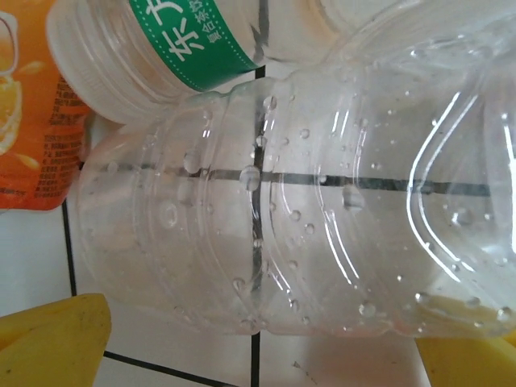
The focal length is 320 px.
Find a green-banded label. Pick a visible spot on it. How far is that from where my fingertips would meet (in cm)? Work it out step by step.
Where the fingertips would meet: at (261, 311), depth: about 9.4 cm
Green-banded label: at (187, 31), depth: about 7.4 cm
Ahead = object depth - fingertip depth = 7.4 - 9.4 = -2.0 cm
Right of the fingertips: about -1.8 cm
Down from the fingertips: about -7.3 cm
Distance = sqrt(ahead^2 + right^2 + down^2) = sqrt((-2.0)^2 + (-1.8)^2 + (-7.3)^2) = 7.8 cm
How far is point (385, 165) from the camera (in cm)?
10.8
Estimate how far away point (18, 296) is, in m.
0.180
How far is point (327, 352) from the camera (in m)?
0.129
